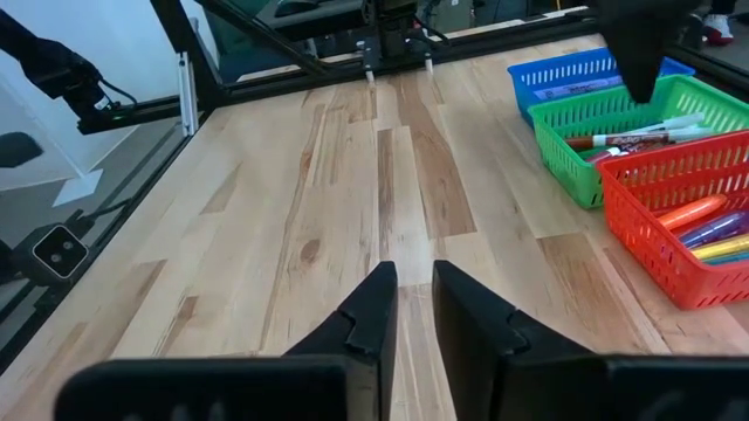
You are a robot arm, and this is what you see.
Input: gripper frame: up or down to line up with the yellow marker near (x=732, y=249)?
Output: Down
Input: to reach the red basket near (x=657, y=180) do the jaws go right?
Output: Yep
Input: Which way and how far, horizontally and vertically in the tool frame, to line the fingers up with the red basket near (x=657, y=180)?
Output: Right by 20.4 cm, down by 2.5 cm
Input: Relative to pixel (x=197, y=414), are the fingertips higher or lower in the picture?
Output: Higher
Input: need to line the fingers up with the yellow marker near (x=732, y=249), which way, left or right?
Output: Right
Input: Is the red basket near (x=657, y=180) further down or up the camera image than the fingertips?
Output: Up
